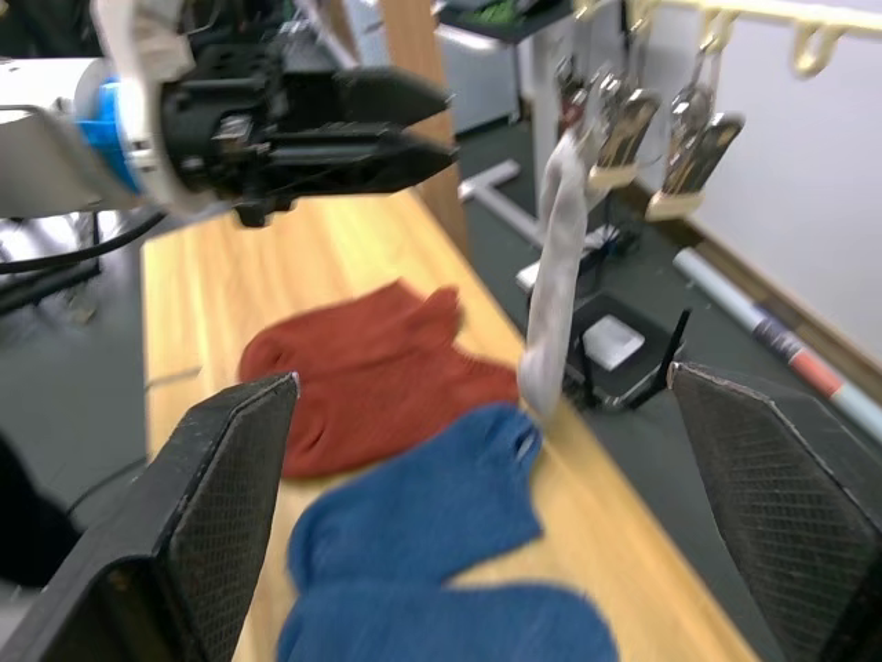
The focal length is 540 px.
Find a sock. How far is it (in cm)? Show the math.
Position in the image: (445, 506)
Edge pixels: (293, 579), (532, 460)
Apparent size = √((532 - 293)² + (579 - 460)²) = 267 px
Physical size ≈ 15.6 cm
Depth = focal length × physical size / apparent size = 540 × 15.6 / 267 = 31.6 cm
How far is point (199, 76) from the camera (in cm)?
20.5
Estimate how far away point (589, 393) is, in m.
1.075
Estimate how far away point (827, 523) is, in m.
0.063
